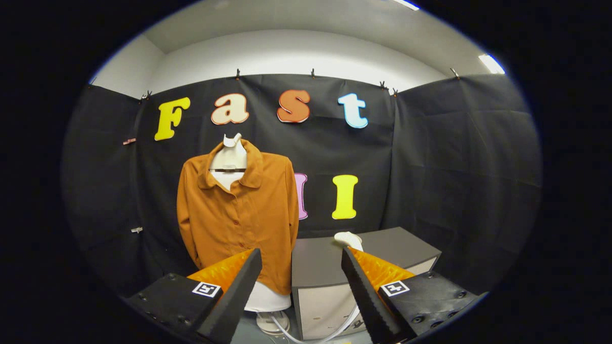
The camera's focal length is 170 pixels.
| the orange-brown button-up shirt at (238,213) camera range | 0.485 metres |
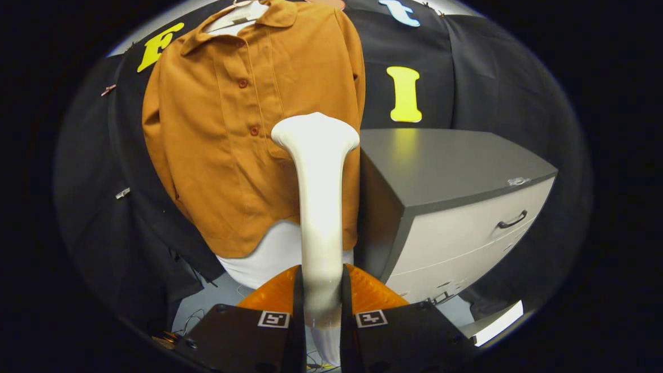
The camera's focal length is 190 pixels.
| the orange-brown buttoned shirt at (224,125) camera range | 0.249 metres |
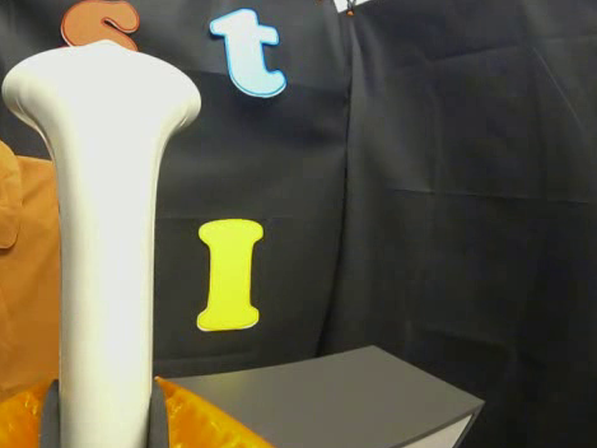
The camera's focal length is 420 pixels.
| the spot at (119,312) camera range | 0.111 metres |
